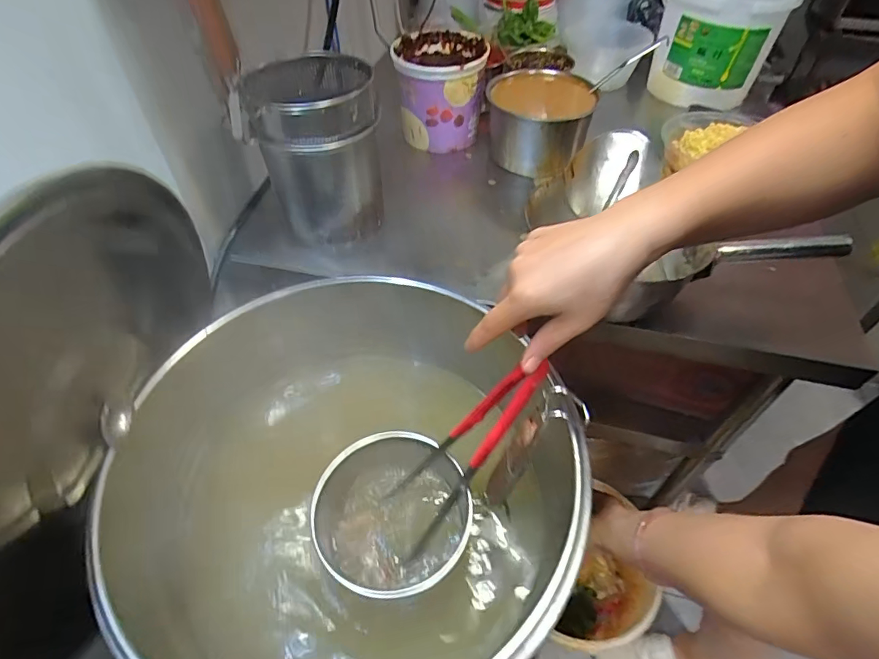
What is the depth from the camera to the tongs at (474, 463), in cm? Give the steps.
Edge pixels: (544, 361), (404, 564)
Physical size across the line of sight ≈ 25.1 cm
Apparent size = √((544 - 404)² + (564 - 361)²) = 247 px
Focal length ≈ 480 px
Distance from the camera = focal length × physical size / apparent size = 480 × 25.1 / 247 = 48.8 cm
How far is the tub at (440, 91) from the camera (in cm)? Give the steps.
Edge pixels: (439, 29), (439, 154)
Physical size across the line of sight ≈ 21.0 cm
Apparent size = 154 - 29 = 125 px
Distance from the camera = focal length × physical size / apparent size = 480 × 21.0 / 125 = 80.6 cm
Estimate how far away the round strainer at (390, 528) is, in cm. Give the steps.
Edge pixels: (390, 430), (390, 599)
Physical size across the line of sight ≈ 17.9 cm
Apparent size = 599 - 430 = 169 px
Distance from the camera = focal length × physical size / apparent size = 480 × 17.9 / 169 = 50.8 cm
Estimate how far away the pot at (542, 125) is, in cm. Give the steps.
Edge pixels: (486, 99), (599, 99)
Physical size across the line of sight ≈ 18.0 cm
Apparent size = 599 - 486 = 113 px
Distance from the camera = focal length × physical size / apparent size = 480 × 18.0 / 113 = 76.5 cm
